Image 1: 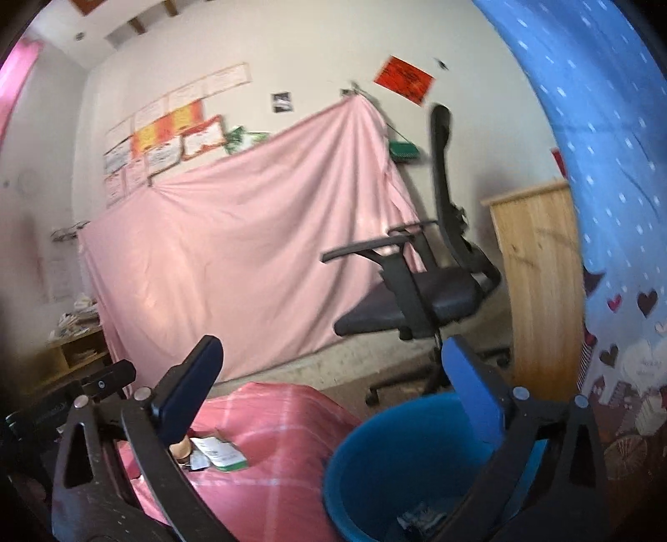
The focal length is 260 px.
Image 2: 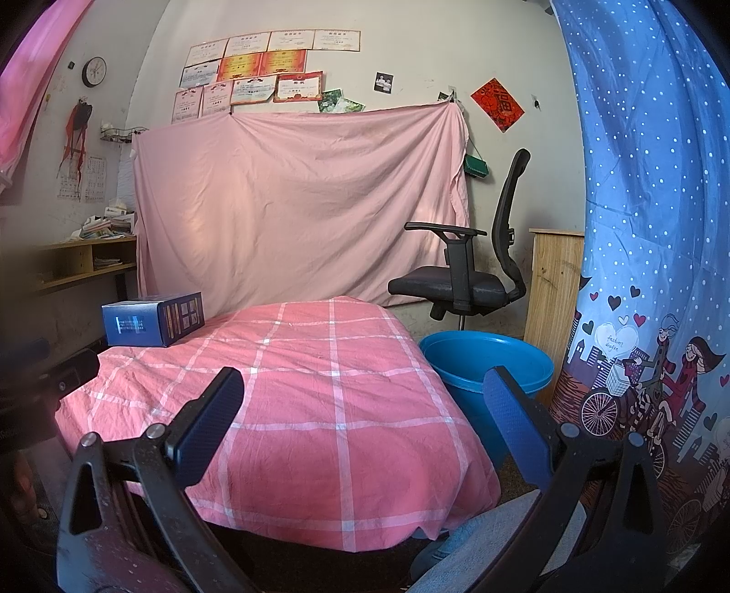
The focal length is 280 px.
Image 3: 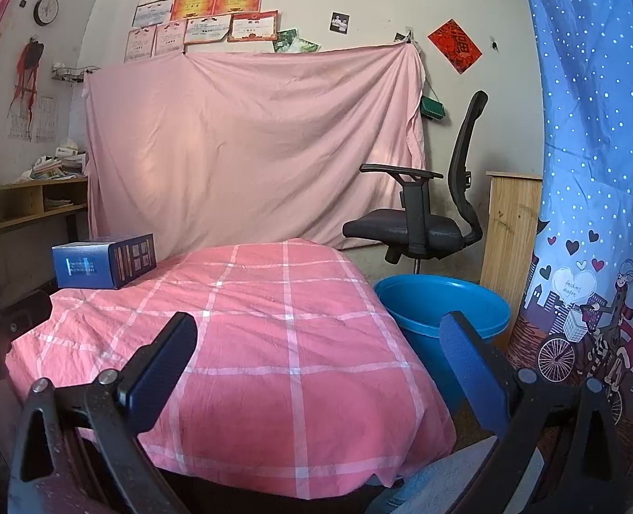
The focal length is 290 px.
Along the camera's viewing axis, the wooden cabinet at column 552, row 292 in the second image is seven hundred thirty-nine millimetres out.
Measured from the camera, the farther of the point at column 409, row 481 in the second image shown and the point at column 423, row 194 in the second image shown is the point at column 423, row 194 in the second image shown.
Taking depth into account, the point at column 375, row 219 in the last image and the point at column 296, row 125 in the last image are six hundred fifty millimetres apart.
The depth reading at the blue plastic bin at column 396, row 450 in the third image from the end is two hundred ninety-three millimetres.
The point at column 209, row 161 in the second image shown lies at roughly one thousand two hundred six millimetres from the camera.
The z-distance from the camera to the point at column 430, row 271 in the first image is nine hundred fifty-eight millimetres.
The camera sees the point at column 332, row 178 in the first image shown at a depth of one thousand one hundred eighty millimetres.
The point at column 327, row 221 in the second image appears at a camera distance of one thousand three hundred sixty-six millimetres.
